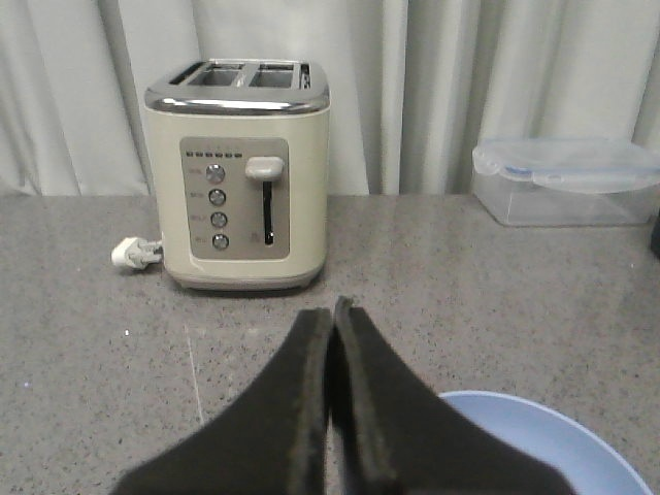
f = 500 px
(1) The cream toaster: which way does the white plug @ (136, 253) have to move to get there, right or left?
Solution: Right.
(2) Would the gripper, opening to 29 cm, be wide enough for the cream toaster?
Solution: Yes.
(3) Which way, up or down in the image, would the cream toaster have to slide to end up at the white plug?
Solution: Down.
